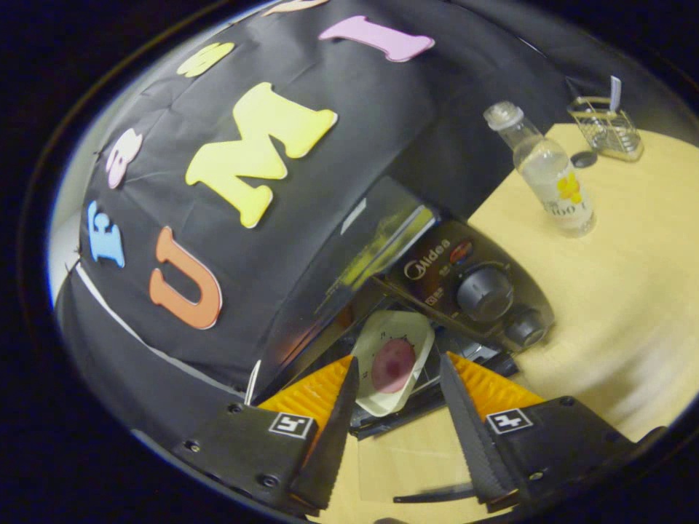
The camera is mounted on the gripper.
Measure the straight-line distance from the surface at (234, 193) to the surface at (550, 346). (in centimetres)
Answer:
65.5 cm
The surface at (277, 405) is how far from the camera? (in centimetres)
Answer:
8.1 cm
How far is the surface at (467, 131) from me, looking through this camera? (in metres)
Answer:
0.405 m
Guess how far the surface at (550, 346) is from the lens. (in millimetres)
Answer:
152 mm
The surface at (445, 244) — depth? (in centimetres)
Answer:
11.1 cm
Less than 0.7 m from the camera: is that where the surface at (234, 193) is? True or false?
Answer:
true
